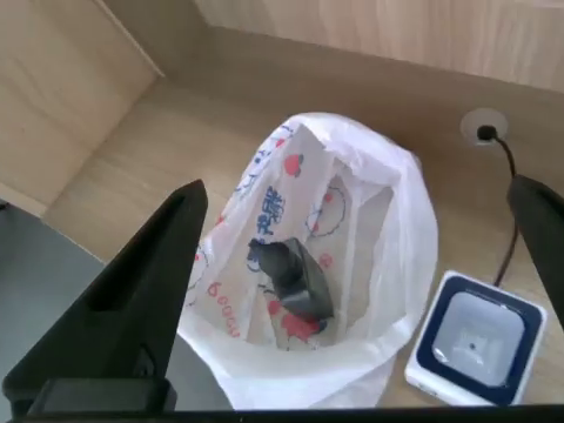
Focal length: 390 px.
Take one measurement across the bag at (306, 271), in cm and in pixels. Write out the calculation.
Real size ≈ 23.2 cm
Edge pixels: (216, 224), (415, 327)
Apparent size = √((415 - 216)² + (327 - 224)²) = 224 px
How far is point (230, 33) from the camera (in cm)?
73.2
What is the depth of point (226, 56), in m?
0.701
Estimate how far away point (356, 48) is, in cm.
61.1
